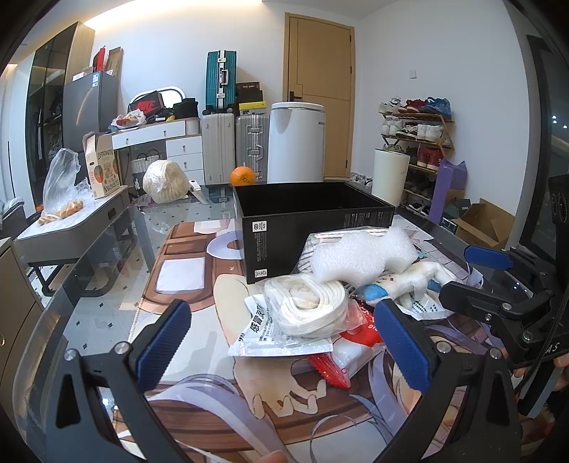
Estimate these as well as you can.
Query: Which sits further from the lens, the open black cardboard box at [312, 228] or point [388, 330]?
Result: open black cardboard box at [312, 228]
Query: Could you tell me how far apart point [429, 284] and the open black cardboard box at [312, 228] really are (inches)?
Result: 5.0
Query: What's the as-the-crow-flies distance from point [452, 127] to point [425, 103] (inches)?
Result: 11.3
